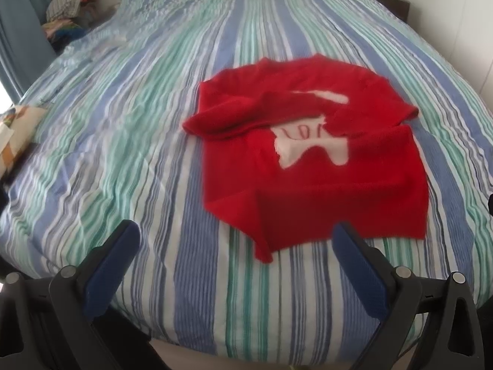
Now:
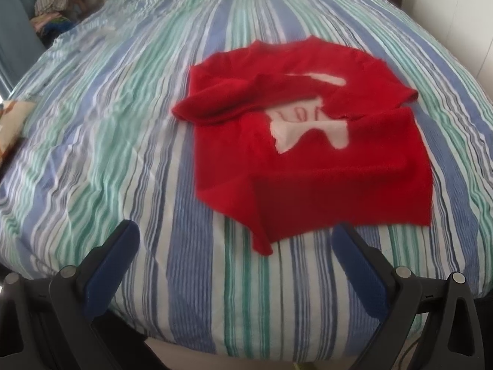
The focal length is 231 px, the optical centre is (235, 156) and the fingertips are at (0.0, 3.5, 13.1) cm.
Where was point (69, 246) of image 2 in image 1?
[80, 250]
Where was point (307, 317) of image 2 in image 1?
[303, 322]
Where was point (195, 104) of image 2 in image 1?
[204, 120]
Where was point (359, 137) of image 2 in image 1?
[359, 154]
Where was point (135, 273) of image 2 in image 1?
[144, 276]
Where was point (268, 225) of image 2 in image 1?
[270, 236]
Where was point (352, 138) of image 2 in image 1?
[352, 155]
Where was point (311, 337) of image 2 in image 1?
[306, 341]
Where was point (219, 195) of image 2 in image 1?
[225, 207]
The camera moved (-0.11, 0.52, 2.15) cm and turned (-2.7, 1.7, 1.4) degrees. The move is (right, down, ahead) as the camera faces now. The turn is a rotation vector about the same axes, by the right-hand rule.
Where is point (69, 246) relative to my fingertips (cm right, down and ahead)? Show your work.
Match in image 1: (80, 250)
Lens distortion: too large to triangulate
Depth by eye ≈ 23.7 cm
Right of the camera ≈ -22.8 cm
Down from the camera ≈ 12.4 cm
Offset = (right, down, depth) - fingertips = (-22.8, 12.4, 23.7) - (0.0, 3.5, 13.1) = (-22.8, 8.9, 10.6) cm
Between the fingers? no
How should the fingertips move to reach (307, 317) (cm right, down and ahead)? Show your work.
Match in image 1: (303, 322)
Lens distortion: too large to triangulate
Depth by eye ≈ 18.9 cm
Right of the camera ≈ 7.5 cm
Down from the camera ≈ 16.8 cm
Offset = (right, down, depth) - fingertips = (7.5, 16.8, 18.9) - (0.0, 3.5, 13.1) = (7.5, 13.3, 5.8) cm
Between the fingers? no
